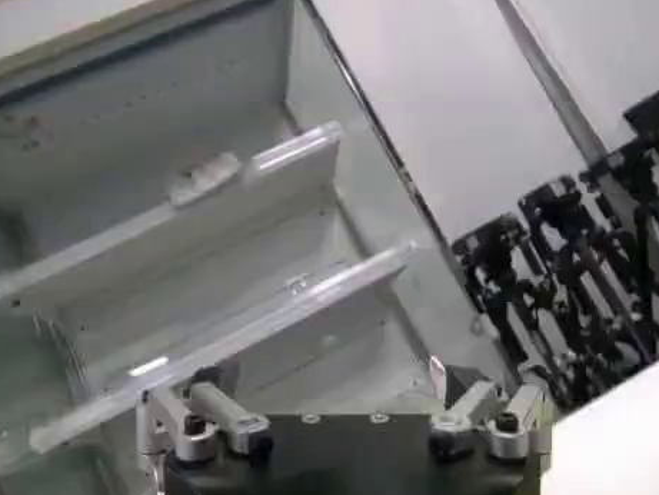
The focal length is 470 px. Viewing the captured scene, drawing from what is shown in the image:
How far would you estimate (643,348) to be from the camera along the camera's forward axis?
118.9 cm

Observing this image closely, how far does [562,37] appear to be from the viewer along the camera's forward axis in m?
1.980

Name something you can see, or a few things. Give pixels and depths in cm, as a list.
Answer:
- shelving (192, 229): 121.7 cm

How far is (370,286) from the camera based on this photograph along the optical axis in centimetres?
140.5

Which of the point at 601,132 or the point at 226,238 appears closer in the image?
the point at 226,238

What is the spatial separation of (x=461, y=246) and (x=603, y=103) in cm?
108.8

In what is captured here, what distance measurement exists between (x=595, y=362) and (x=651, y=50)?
5.241 feet

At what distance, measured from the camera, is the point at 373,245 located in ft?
4.560

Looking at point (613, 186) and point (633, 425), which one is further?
point (613, 186)

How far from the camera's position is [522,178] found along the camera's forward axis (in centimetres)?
181.6

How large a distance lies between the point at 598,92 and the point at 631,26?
375 millimetres

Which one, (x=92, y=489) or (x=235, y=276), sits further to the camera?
(x=235, y=276)

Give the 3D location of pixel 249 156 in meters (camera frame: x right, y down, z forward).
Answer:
(-0.265, -0.298, 1.547)

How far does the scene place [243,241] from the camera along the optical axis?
1431mm

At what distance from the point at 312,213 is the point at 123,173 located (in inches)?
24.41

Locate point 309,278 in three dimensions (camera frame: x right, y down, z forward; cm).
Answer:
(-6.3, 9.4, 143.5)

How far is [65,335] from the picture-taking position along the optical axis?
1.280m

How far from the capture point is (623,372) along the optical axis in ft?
3.821
